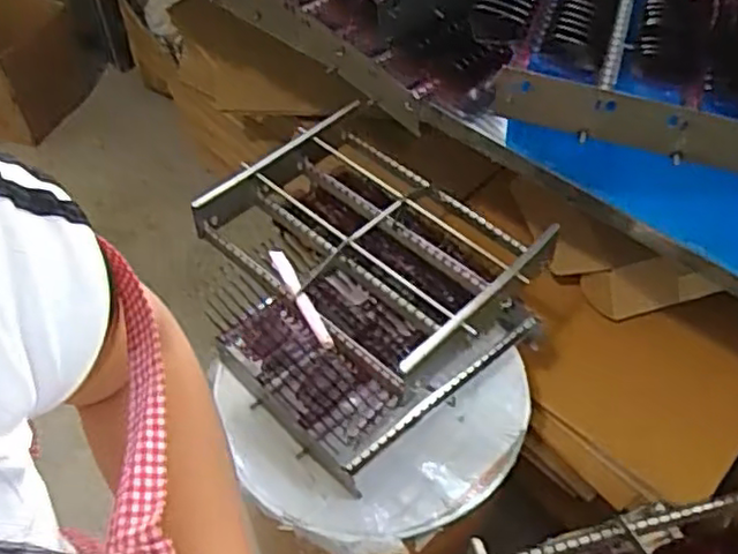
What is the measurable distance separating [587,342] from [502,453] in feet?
1.19

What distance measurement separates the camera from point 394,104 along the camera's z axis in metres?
0.90

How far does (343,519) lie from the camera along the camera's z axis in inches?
31.25

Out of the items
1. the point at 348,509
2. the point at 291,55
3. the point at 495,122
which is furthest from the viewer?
the point at 291,55

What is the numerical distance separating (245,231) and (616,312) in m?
0.58

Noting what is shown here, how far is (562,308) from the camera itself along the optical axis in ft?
3.76

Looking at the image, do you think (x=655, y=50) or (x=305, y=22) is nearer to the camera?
(x=655, y=50)

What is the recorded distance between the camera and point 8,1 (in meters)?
2.05

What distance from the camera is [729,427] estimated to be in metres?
1.05

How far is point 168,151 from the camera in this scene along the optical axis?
2.09 meters

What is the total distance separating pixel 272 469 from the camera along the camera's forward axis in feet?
2.72

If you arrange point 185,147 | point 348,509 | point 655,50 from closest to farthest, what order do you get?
1. point 655,50
2. point 348,509
3. point 185,147

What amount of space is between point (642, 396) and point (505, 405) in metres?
0.34

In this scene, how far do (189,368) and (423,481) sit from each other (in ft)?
1.49

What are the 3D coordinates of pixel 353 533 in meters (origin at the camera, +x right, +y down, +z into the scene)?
(-0.016, 0.272, 0.786)

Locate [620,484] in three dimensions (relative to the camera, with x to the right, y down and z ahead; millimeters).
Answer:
(353, 290, 1025)

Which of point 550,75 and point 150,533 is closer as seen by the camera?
point 150,533

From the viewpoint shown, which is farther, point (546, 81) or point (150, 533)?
point (546, 81)

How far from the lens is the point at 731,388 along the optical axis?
3.488ft

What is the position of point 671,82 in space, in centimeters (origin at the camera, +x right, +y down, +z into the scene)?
(26.1, -16.8, 62.9)

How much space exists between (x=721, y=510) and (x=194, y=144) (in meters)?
1.67

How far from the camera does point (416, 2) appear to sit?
0.88 meters

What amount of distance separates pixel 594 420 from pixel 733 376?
21.1cm
